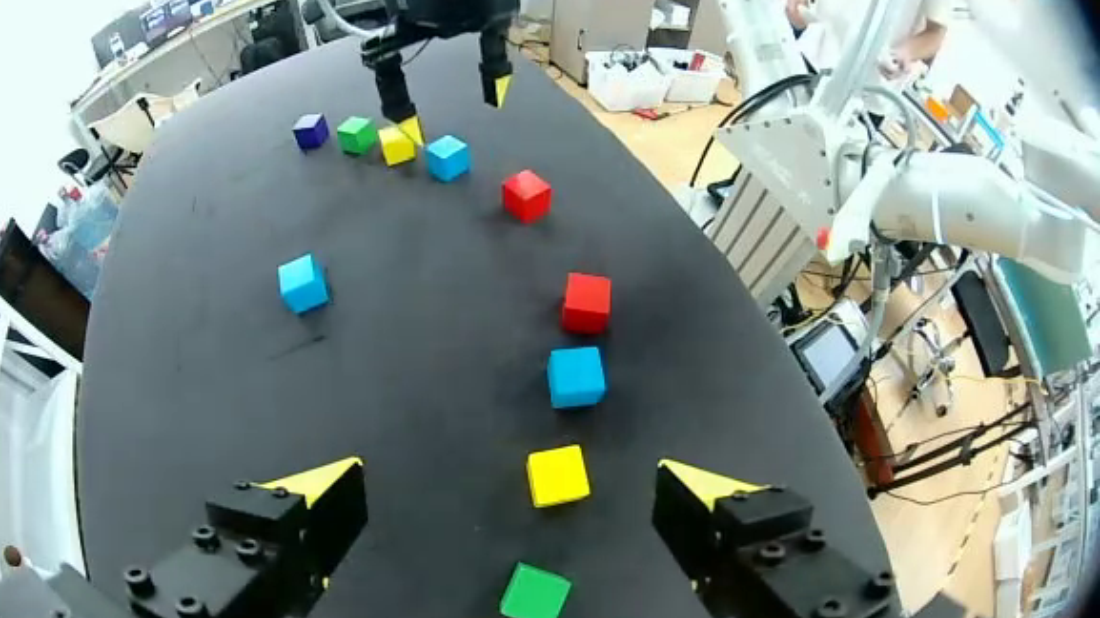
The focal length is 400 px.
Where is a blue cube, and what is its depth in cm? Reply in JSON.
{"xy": [576, 372], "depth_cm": 24.4}
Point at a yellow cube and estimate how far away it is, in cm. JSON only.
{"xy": [555, 472], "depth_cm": 21.4}
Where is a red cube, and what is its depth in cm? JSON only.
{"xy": [525, 195], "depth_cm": 32.1}
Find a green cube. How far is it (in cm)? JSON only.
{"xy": [534, 597], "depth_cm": 17.8}
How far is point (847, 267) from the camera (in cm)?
122.9
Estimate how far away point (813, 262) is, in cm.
133.6
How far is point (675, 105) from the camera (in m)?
1.837
